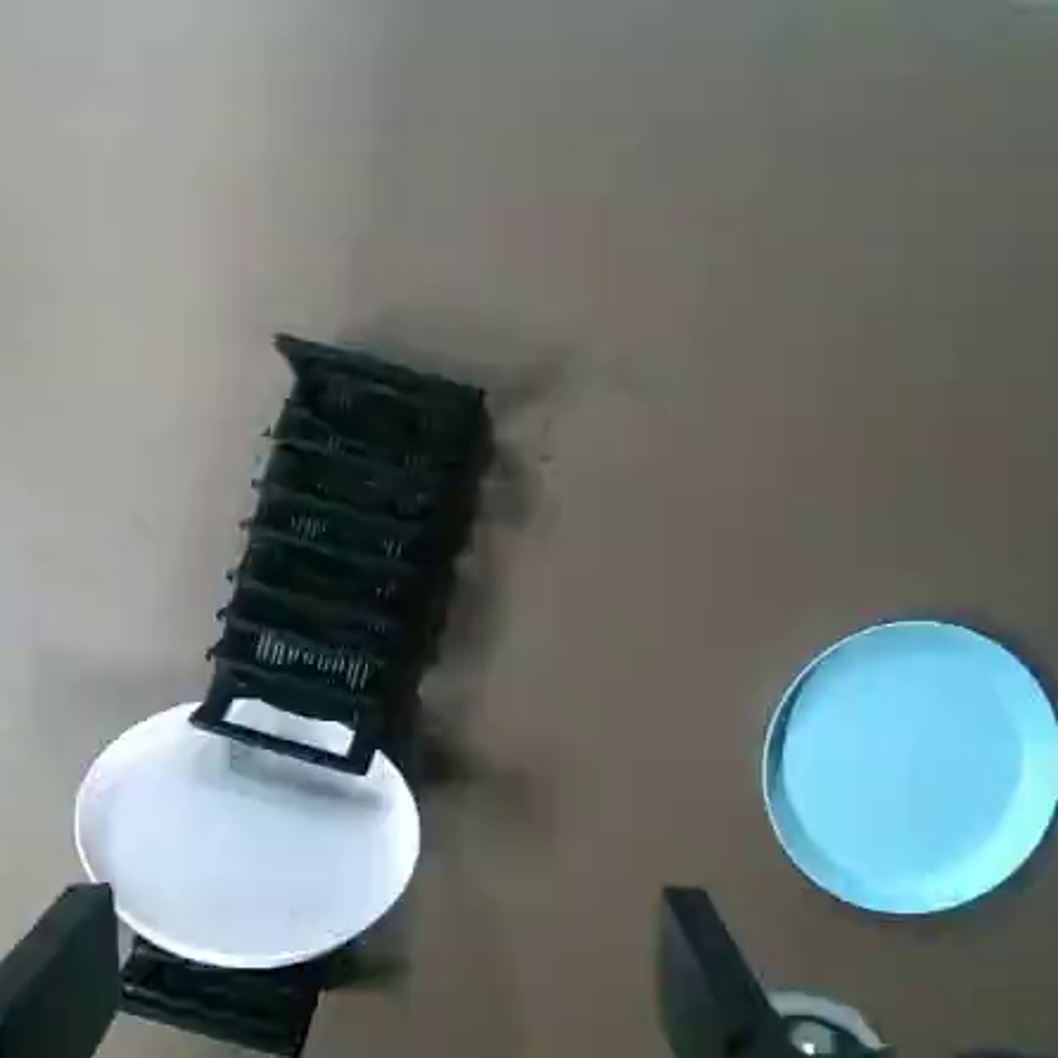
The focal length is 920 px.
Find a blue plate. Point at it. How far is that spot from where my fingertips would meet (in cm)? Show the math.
Where the fingertips would meet: at (394, 895), depth ≈ 15.6 cm
Blue plate: at (912, 753), depth ≈ 57.5 cm
Ahead = object depth - fingertip depth = 57.5 - 15.6 = 41.9 cm
Right of the fingertips ≈ 30.3 cm
Down from the fingertips ≈ 5.9 cm
Distance = √(ahead² + right² + down²) = √(41.9² + 30.3² + 5.9²) = 52.0 cm
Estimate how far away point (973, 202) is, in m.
0.555
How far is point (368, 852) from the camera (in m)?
0.508
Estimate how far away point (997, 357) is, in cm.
56.1
